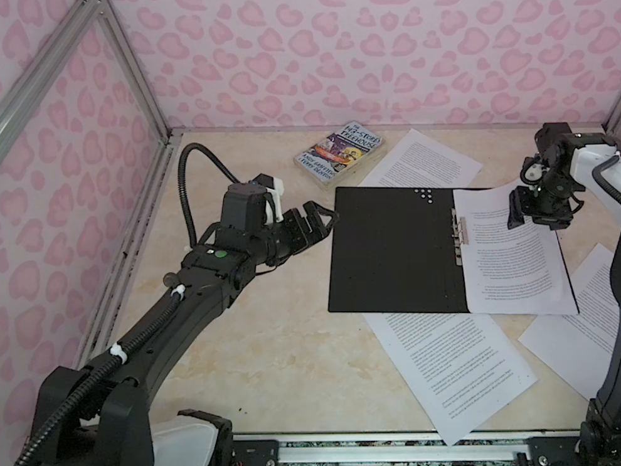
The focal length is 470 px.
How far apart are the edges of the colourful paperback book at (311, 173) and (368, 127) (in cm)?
19.8
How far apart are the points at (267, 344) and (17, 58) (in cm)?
65.1
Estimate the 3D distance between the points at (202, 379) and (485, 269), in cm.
58.1
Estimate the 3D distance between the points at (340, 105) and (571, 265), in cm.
65.7
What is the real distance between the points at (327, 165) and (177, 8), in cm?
47.2
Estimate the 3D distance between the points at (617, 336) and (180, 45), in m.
1.013
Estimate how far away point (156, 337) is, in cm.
48.5
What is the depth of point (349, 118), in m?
1.245
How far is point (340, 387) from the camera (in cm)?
83.2
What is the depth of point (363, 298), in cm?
93.5
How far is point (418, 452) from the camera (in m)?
0.764
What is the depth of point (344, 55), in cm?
110.5
